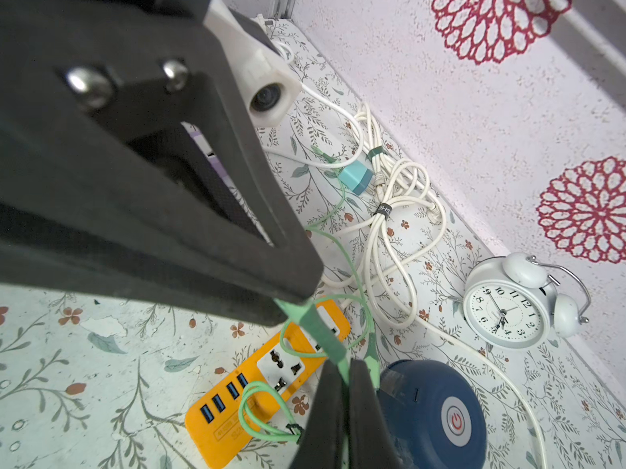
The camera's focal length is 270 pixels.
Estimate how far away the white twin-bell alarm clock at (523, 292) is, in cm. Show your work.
Actual size ≈ 11.9 cm
Opposite edges: (514, 252), (536, 344)
Size in pixels = sqrt((536 - 514)^2 + (344 - 252)^2) = 95 px
Distance from the camera = focal length * actual size / size in pixels = 270 * 11.9 / 95 = 33.8 cm
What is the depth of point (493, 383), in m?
0.383
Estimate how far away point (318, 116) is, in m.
0.494
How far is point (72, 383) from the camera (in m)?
0.206
